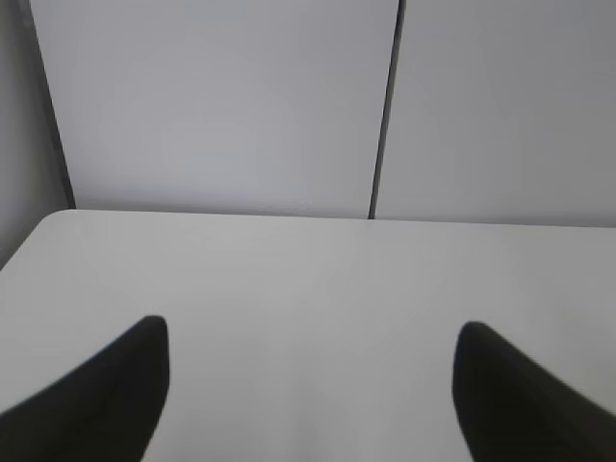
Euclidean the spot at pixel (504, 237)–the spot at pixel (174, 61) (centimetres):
44.2
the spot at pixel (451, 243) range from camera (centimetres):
57.6
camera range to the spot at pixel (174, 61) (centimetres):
51.7
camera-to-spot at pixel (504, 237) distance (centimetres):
59.1
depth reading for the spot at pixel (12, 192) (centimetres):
55.3
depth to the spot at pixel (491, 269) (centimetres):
53.5
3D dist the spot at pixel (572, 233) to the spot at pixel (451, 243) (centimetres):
16.5
